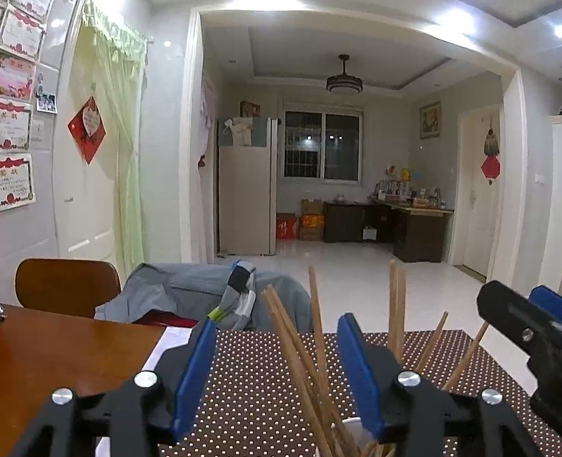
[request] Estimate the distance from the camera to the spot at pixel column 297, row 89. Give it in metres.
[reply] 4.27 meters
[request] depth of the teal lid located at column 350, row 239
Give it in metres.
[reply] The camera can't see the teal lid from here.
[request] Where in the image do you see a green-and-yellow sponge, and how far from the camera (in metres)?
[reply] I don't see any green-and-yellow sponge in this image.
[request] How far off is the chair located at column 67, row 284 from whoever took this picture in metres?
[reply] 0.67 meters
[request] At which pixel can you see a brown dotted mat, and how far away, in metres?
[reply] column 249, row 430, 0.30 meters
